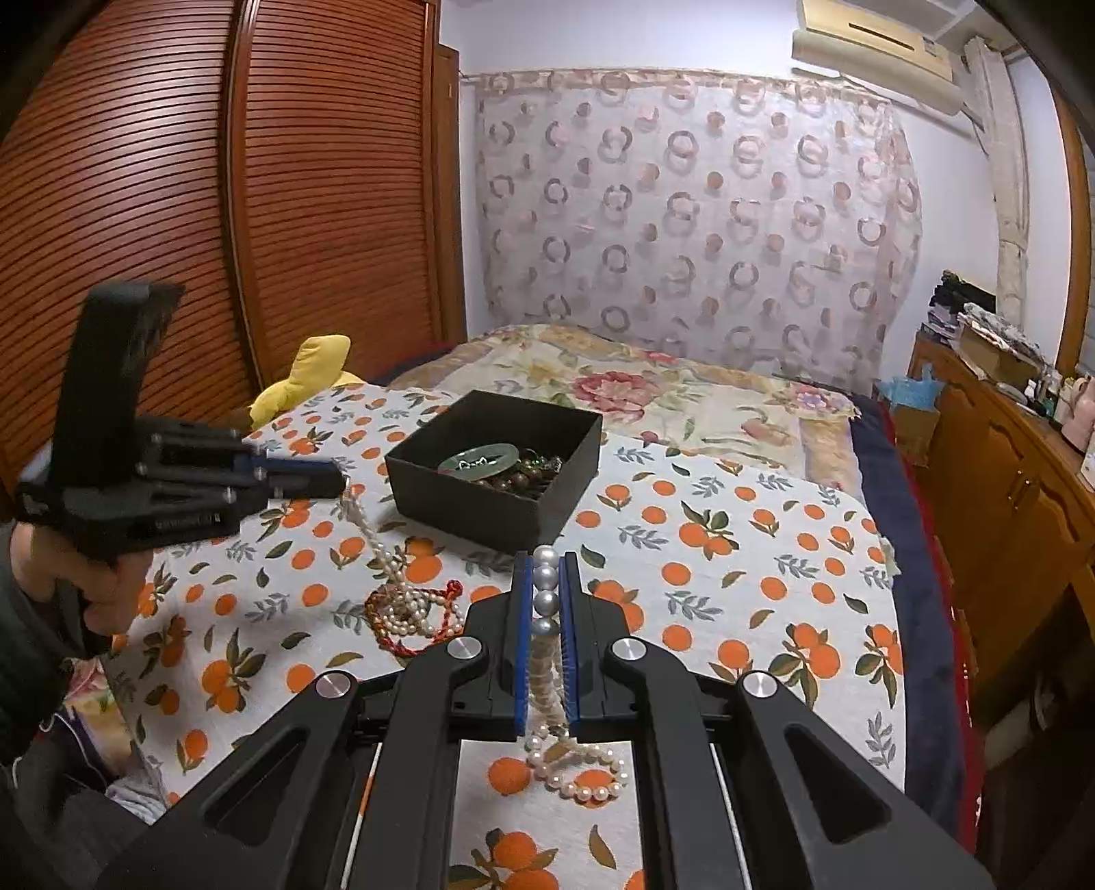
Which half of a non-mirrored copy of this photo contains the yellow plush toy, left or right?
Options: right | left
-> left
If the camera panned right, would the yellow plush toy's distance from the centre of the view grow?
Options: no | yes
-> yes
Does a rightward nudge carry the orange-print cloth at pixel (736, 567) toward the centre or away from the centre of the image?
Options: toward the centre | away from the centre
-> away from the centre
